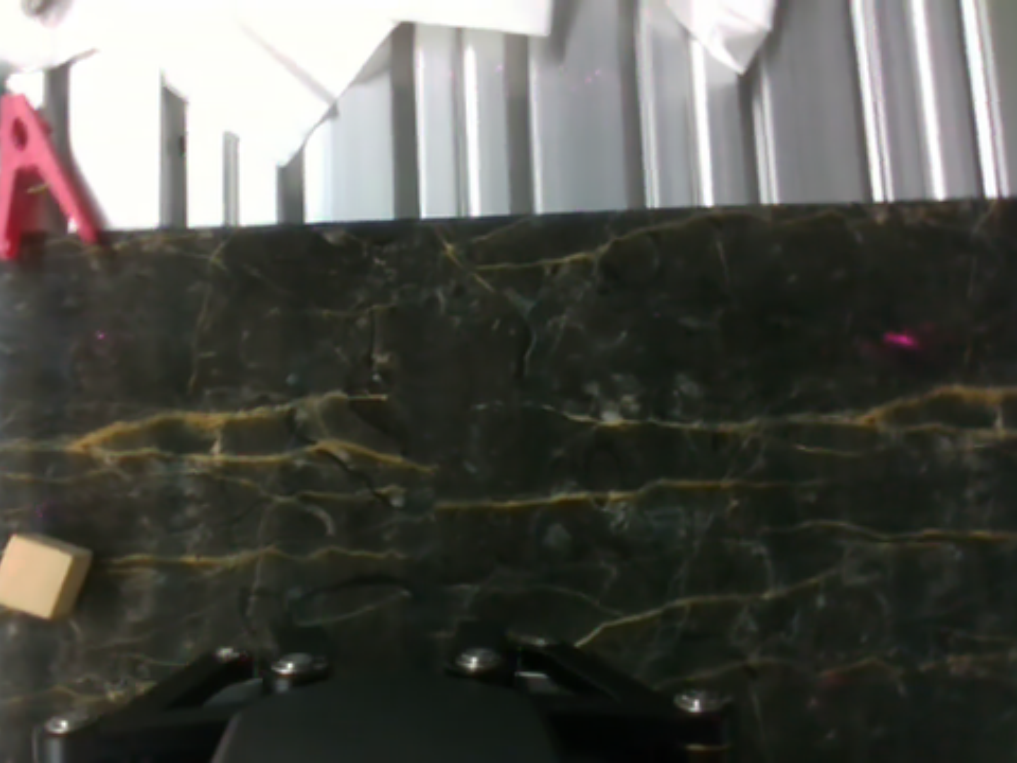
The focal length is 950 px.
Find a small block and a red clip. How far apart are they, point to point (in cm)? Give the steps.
Small block: pixel (43, 569), depth ≈ 28.7 cm
Red clip: pixel (28, 160), depth ≈ 31.0 cm
Offset across the image ≈ 12.8 cm
Depth offset = 31.0 − 28.7 = 2.3 cm
Straight-line distance = √(offset across the image² + depth offset²) = √(12.8² + 2.3²) = 13.0 cm
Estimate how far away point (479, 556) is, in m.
0.306
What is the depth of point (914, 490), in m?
0.310
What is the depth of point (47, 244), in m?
0.319
